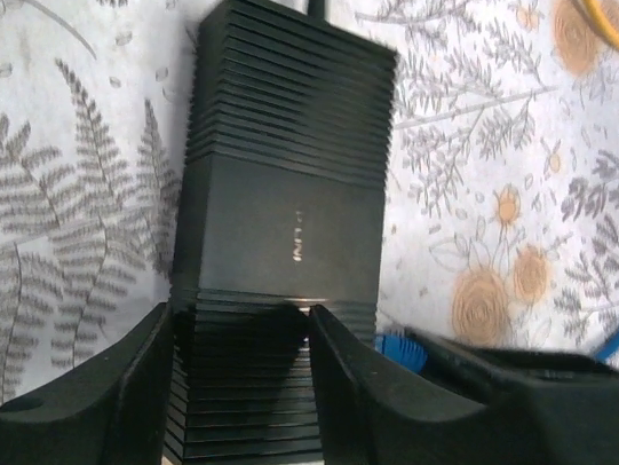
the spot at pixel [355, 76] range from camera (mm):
164
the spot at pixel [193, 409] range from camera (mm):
129
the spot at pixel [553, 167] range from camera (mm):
278
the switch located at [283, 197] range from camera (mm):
147
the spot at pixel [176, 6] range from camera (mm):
162
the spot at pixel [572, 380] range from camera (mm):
186
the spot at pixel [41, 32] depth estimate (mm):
137
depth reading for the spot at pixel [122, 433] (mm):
73
